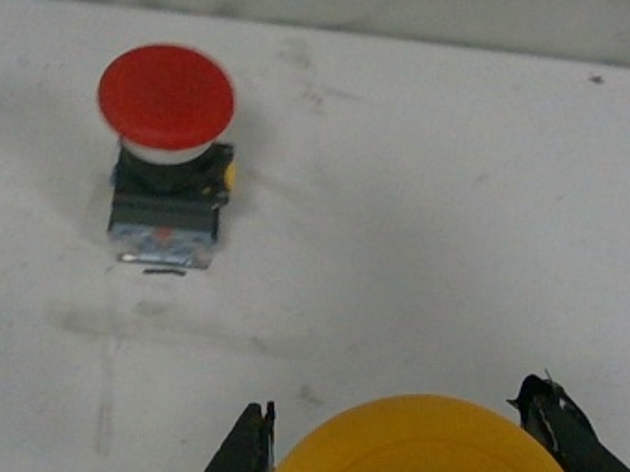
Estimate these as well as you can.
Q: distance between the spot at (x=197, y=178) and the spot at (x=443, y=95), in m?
0.147 m.
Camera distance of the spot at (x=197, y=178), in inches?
8.8 in.
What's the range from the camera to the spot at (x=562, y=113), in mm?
335 mm.
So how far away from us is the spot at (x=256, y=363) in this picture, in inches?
9.7 in.
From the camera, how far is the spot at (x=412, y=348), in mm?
259 mm.
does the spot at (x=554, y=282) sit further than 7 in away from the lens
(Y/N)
Y.
